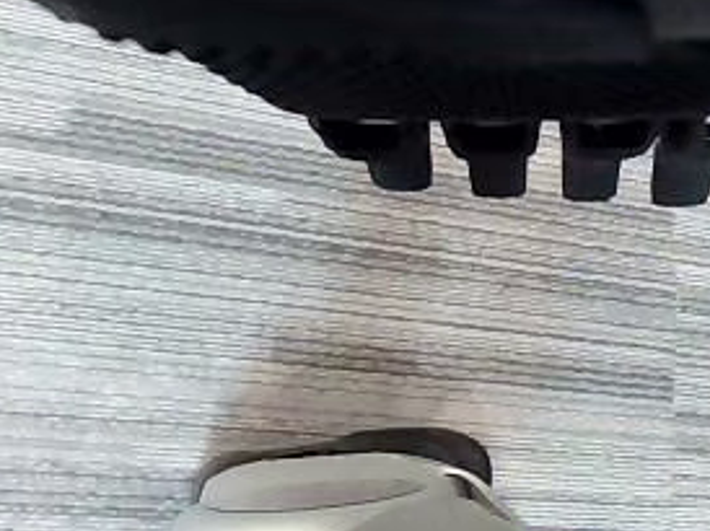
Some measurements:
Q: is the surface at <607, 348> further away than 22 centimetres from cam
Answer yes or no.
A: Yes
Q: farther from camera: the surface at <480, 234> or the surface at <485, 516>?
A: The surface at <480, 234>
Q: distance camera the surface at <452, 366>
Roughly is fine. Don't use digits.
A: Fifty-four centimetres
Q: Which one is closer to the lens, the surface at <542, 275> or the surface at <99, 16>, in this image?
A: The surface at <99, 16>
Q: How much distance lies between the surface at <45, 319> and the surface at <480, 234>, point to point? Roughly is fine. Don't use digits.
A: Twenty-eight centimetres
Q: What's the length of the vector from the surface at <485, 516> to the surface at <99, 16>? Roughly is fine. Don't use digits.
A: Seventeen centimetres
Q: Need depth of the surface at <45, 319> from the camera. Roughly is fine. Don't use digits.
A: Fifty-three centimetres
